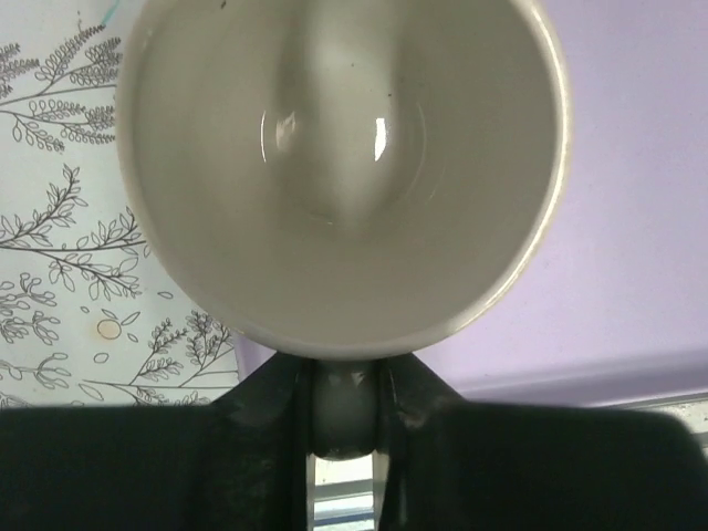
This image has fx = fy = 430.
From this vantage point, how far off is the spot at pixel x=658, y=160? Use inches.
7 inches.
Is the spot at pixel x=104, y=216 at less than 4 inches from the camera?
No.
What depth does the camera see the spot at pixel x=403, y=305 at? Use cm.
Close to 9 centimeters.
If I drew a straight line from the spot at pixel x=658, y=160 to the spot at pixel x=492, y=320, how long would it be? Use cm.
About 9 centimeters, straight-line.
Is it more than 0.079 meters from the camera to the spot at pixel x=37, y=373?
Yes.
